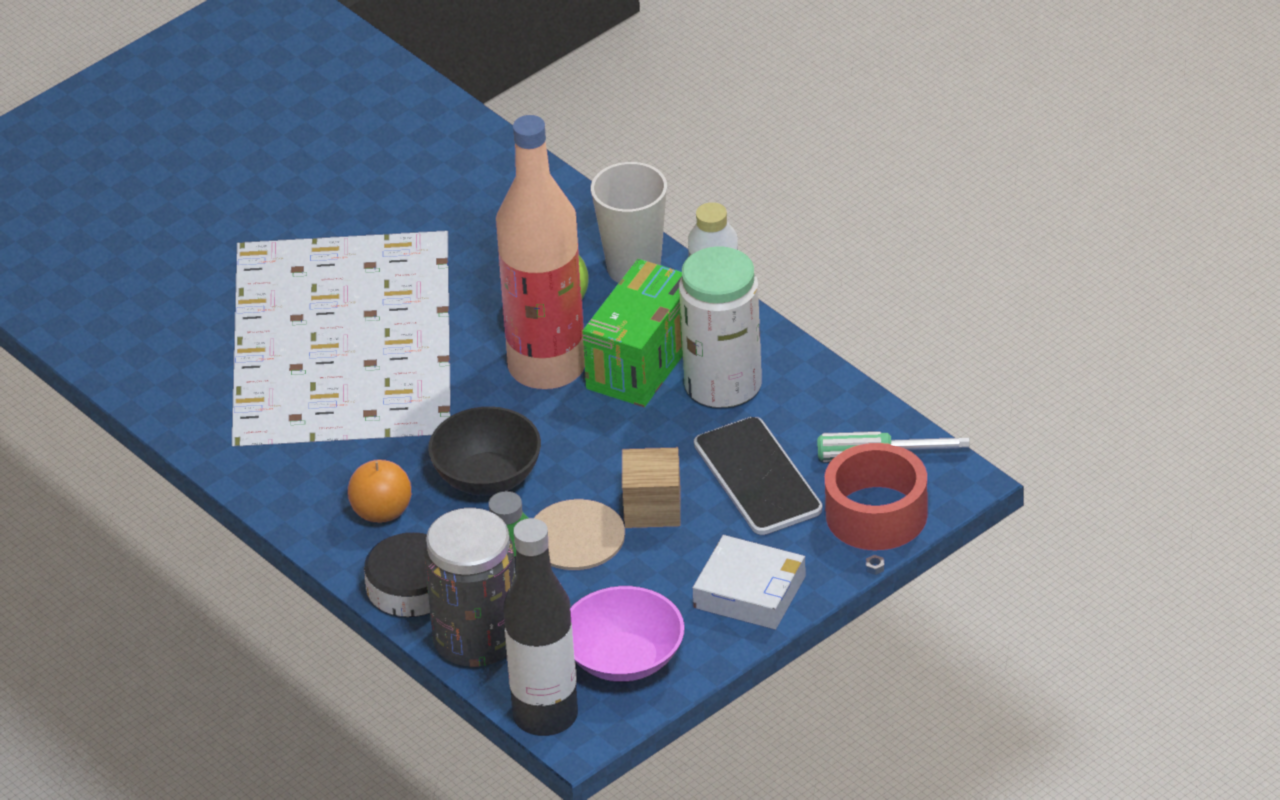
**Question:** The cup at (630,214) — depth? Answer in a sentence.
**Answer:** That's 550 cm.

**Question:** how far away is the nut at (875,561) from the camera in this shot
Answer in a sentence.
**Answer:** Its depth is about 527 cm.

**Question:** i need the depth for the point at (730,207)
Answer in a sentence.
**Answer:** The camera is 661 cm from the point at (730,207).

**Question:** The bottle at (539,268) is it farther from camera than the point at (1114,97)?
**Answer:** no

